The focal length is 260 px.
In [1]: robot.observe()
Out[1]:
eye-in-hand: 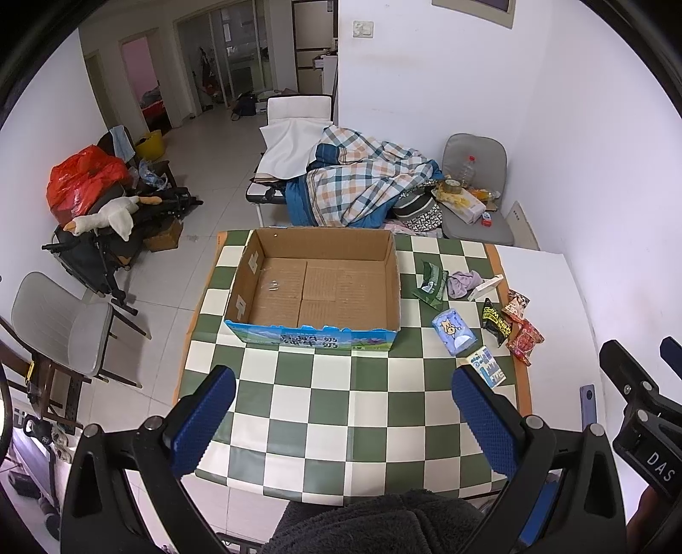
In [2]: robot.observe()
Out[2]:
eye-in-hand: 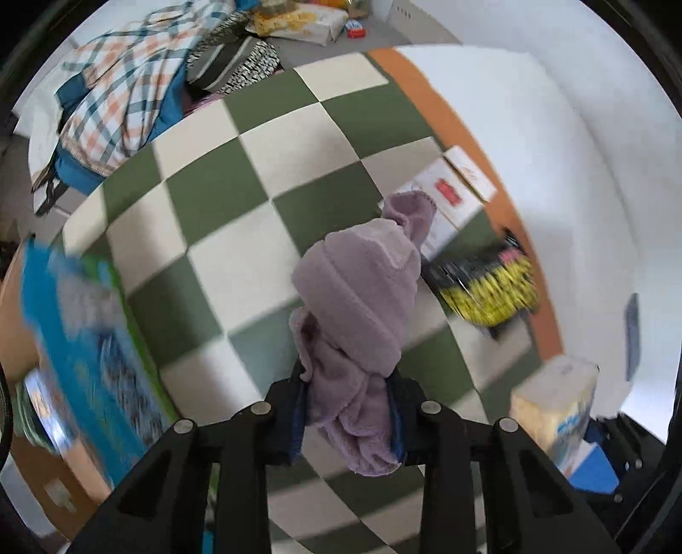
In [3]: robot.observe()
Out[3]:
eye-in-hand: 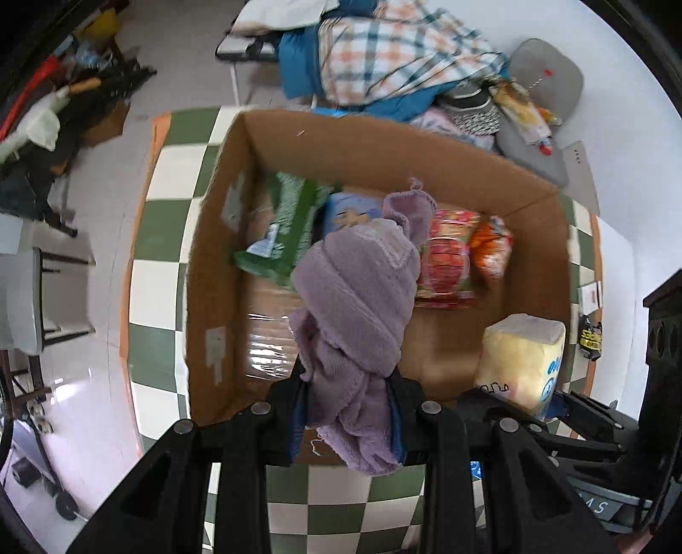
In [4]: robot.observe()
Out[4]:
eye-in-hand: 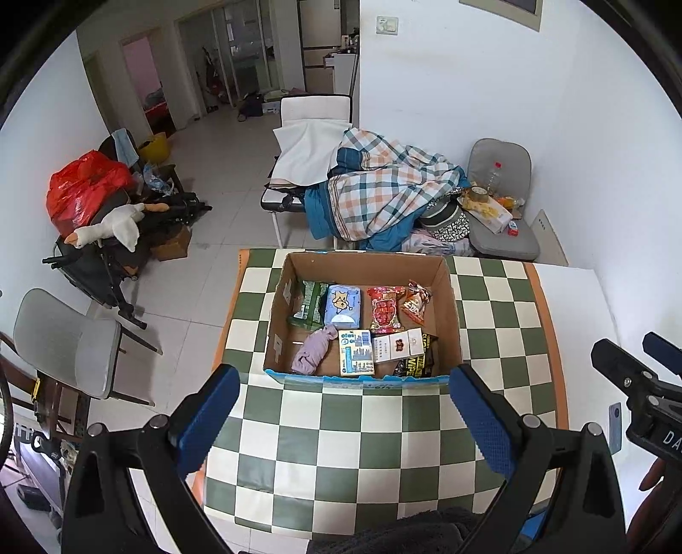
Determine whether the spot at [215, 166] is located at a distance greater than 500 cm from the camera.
no
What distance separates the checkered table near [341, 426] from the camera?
45.2 cm
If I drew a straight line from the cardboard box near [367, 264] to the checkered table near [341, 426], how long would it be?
33.3 cm
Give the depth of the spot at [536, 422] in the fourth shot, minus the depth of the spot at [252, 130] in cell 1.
-259.5 cm
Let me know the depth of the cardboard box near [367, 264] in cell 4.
54.9 cm
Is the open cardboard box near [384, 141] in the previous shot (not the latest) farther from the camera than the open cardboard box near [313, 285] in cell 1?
no
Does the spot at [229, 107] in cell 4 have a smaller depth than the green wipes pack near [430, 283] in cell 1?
no
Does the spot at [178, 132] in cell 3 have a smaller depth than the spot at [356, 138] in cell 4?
yes
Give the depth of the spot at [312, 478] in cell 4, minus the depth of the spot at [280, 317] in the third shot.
14.6 cm
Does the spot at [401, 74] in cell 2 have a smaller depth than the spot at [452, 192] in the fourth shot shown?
yes
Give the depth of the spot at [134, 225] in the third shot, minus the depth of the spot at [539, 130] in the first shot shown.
-55.3 cm
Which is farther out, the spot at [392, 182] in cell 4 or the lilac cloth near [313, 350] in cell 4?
the spot at [392, 182] in cell 4
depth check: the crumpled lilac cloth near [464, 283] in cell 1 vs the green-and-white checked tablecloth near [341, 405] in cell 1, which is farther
the crumpled lilac cloth
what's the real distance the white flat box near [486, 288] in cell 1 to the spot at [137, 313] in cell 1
192.3 cm
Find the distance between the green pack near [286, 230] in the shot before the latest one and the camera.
20.5 cm
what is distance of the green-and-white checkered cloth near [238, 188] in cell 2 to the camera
18.3 cm
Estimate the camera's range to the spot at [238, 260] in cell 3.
20.7 cm
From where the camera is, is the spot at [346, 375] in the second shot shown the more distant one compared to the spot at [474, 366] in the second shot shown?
no
